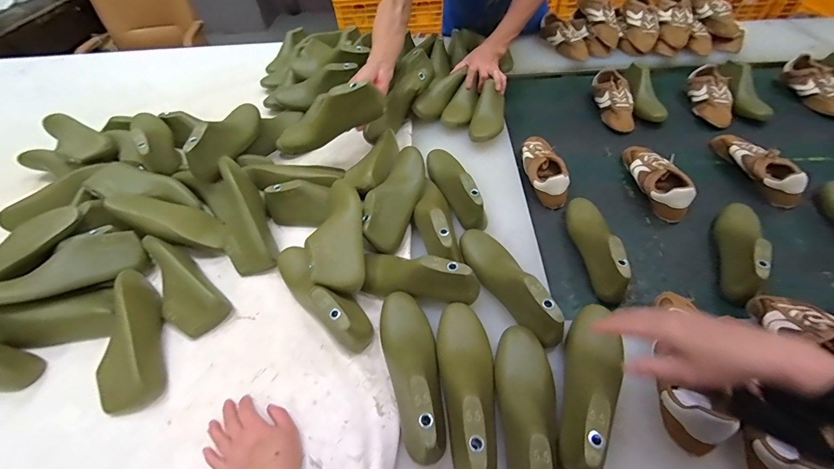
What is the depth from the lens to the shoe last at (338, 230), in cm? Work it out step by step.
Edge pixels: (340, 179), (345, 293)
Physical size parallel to the image plane ≈ 19.2 cm
Apparent size = sqrt((345 - 340)^2 + (293 - 179)^2) = 114 px
Focal length ≈ 360 px
Distance from the camera = focal length * physical size / apparent size = 360 * 19.2 / 114 = 60.6 cm
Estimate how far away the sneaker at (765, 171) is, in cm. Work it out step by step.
Edge pixels: (719, 135), (797, 205)
Physical size parallel to the image plane ≈ 22.9 cm
Apparent size = sqrt((797 - 719)^2 + (205 - 135)^2) = 105 px
Distance from the camera = focal length * physical size / apparent size = 360 * 22.9 / 105 = 78.5 cm
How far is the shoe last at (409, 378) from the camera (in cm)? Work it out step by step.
Edge pixels: (397, 292), (435, 463)
Physical size parallel to the image plane ≈ 23.4 cm
Apparent size = sqrt((435 - 397)^2 + (463 - 292)^2) = 175 px
Distance from the camera = focal length * physical size / apparent size = 360 * 23.4 / 175 = 48.1 cm
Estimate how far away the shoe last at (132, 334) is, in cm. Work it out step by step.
Edge pixels: (124, 270), (135, 411)
Physical size parallel to the image plane ≈ 21.4 cm
Apparent size = sqrt((135 - 124)^2 + (411 - 270)^2) = 141 px
Distance from the camera = focal length * physical size / apparent size = 360 * 21.4 / 141 = 54.6 cm
